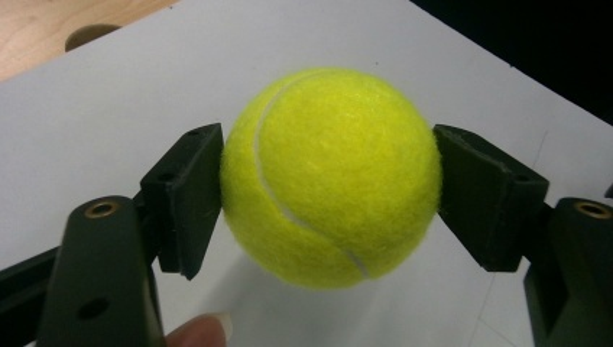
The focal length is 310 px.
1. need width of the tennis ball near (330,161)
The tennis ball near (330,161): about 6.9cm.
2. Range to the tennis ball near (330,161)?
8.6cm from the camera.
